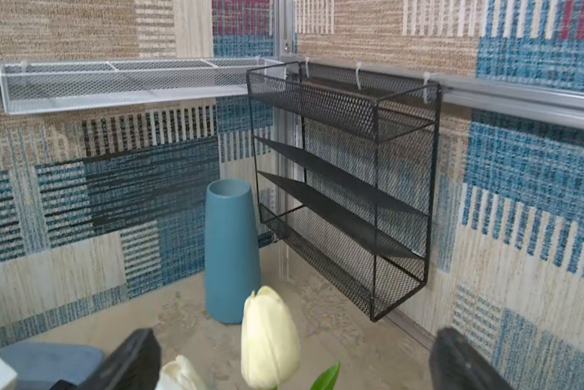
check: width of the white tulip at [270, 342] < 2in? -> Yes
